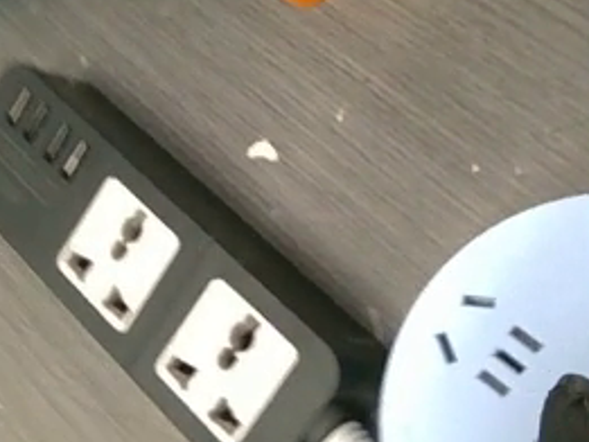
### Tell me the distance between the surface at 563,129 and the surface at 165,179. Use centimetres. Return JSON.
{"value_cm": 11.4}

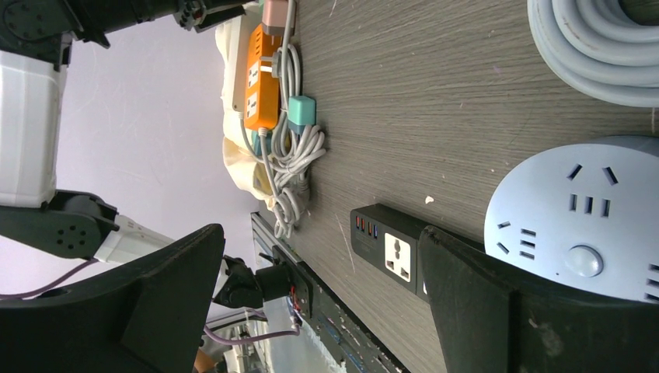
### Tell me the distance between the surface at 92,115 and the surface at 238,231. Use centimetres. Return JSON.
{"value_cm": 43.3}

